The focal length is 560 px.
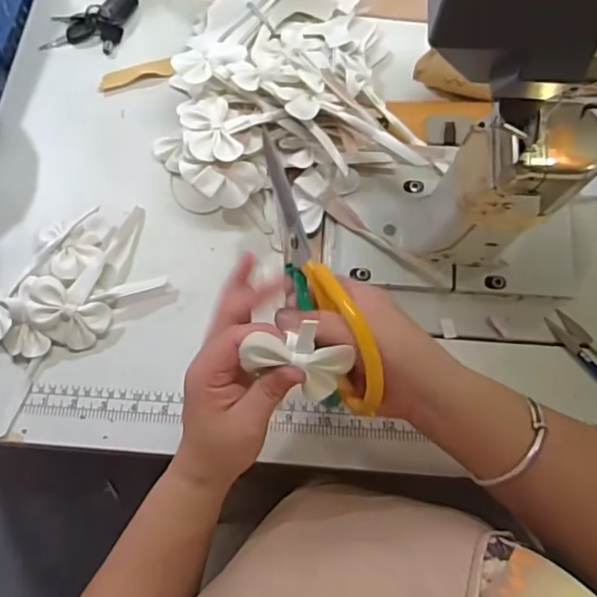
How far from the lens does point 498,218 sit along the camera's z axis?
37.8 centimetres

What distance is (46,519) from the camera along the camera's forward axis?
1.030m

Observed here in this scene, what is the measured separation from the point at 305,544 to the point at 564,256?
1.079 ft

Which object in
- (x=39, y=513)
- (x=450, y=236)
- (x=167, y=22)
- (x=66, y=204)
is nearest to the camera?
(x=450, y=236)

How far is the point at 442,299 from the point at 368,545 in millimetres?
229

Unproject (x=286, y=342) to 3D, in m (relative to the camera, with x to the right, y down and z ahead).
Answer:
(-0.008, 0.026, 0.337)

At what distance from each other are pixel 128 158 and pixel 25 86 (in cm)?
15.1

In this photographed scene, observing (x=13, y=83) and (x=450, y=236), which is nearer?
(x=450, y=236)

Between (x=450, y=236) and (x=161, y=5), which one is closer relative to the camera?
(x=450, y=236)

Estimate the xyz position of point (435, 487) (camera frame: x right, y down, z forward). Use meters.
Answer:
(0.123, 0.171, 0.517)

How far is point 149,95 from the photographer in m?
0.574

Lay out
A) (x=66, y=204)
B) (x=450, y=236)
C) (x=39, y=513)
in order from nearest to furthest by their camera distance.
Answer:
1. (x=450, y=236)
2. (x=66, y=204)
3. (x=39, y=513)

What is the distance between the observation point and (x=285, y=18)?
57.2 centimetres

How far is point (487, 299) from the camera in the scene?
0.486 meters

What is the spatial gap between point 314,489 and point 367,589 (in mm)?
165

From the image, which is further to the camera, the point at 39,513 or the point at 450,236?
the point at 39,513

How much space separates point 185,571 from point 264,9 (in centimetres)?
51.9

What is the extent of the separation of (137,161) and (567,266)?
409mm

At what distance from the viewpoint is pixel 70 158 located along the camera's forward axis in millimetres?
549

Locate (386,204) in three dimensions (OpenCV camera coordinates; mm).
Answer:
(79, -85, 509)

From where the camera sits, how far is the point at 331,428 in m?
0.453

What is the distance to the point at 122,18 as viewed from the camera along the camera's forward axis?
0.610m

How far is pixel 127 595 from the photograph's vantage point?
369mm
